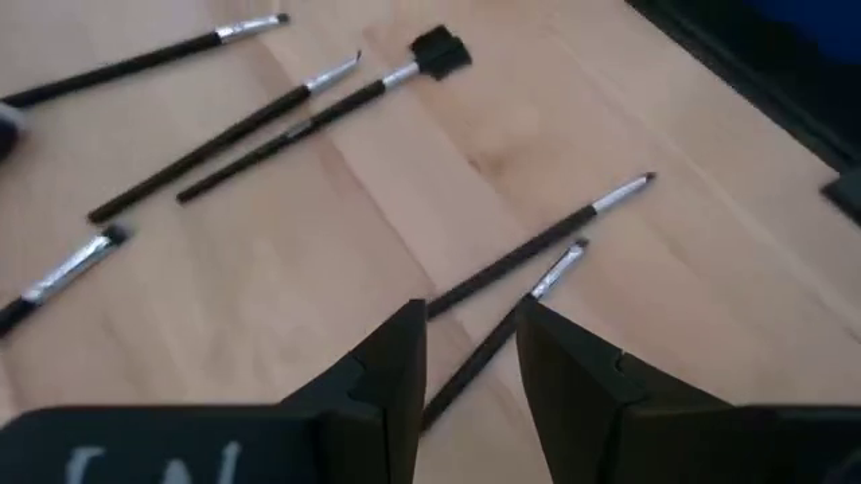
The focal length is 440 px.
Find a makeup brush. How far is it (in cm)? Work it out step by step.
Location: (440, 55)
Edge pixels: (178, 198), (460, 41)
Size in pixels = sqrt((460 - 178)^2 + (198 - 41)^2) = 323 px
Real size: about 15.1 cm
Distance from the camera = focal length * real size / size in pixels = 440 * 15.1 / 323 = 20.6 cm
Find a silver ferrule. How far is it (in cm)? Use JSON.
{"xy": [575, 250], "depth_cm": 17.5}
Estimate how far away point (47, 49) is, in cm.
20.8
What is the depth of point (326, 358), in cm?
15.2
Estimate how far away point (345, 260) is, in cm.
16.9
